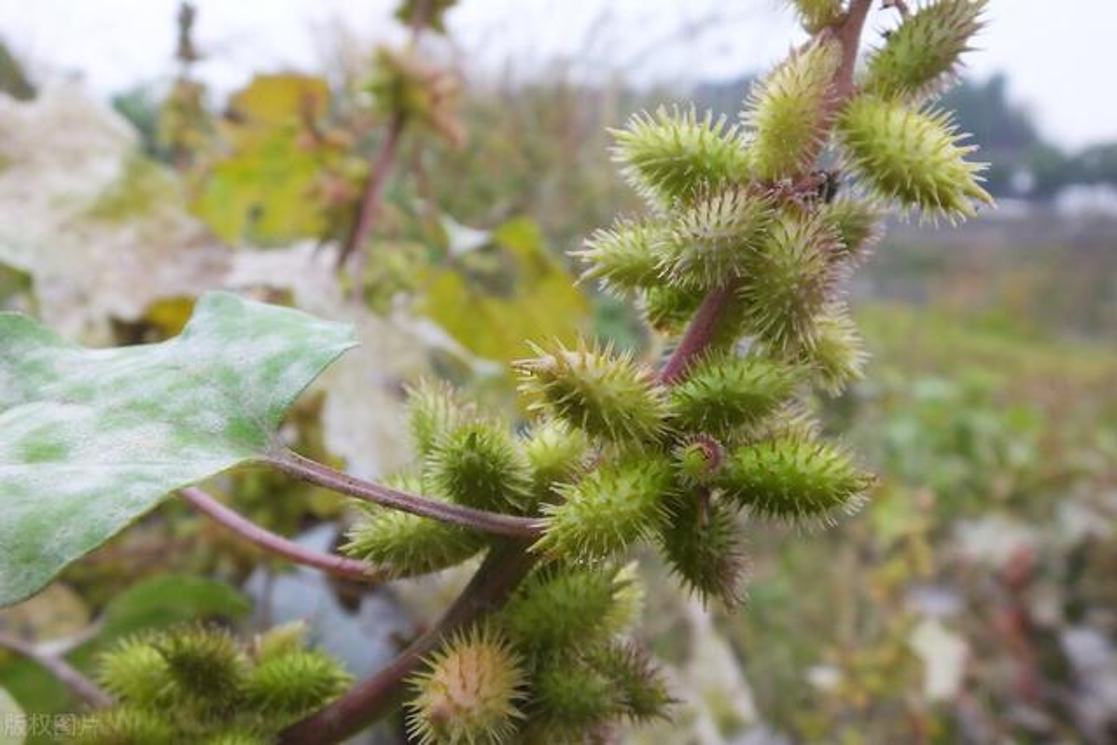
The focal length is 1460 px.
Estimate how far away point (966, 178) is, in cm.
19.3
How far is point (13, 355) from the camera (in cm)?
20.4
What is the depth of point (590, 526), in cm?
17.7
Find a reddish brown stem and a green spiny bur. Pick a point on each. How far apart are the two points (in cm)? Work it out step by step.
Reddish brown stem: at (404, 498), depth ≈ 18.4 cm
Green spiny bur: at (794, 480), depth ≈ 18.4 cm
Offset in the image plane ≈ 4.9 cm
Depth offset = 18.4 − 18.4 = 0.0 cm
Straight-line distance = √(offset in the image plane² + depth offset²) = √(4.9² + 0.0²) = 4.9 cm
